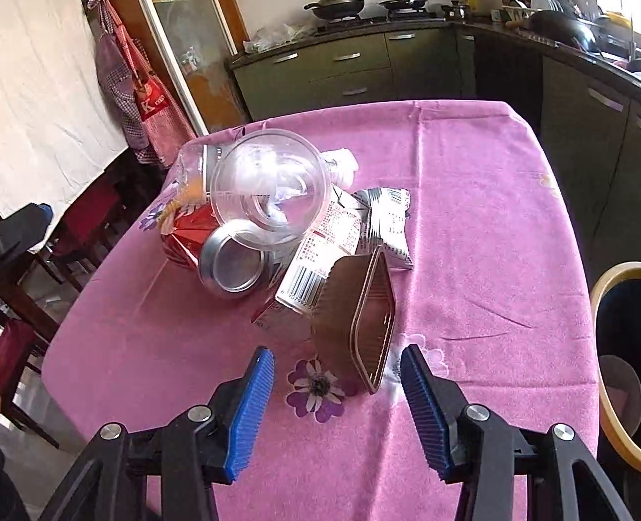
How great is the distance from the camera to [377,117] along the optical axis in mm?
427

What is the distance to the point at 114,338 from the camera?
0.893ft

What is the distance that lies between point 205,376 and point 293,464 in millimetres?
98

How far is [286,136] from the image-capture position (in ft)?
0.591

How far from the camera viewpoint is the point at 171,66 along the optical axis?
967 millimetres

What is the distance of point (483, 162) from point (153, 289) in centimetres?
39.8

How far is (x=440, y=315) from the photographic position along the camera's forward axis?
0.650ft

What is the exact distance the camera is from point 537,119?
2.534 ft

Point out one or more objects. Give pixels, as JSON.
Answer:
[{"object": "brown tray", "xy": [360, 317]}]

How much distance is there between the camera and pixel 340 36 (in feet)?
4.393

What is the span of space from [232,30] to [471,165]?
1.990 meters

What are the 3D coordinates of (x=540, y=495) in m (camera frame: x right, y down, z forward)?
(0.054, 0.057, 0.044)

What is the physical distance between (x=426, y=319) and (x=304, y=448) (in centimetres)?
11.7

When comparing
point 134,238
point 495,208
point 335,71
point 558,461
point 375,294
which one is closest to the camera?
point 558,461

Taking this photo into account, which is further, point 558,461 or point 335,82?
point 335,82

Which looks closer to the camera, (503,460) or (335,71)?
(503,460)

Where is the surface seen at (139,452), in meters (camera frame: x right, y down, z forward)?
(-0.050, 0.051, 0.061)

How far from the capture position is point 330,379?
0.188 m
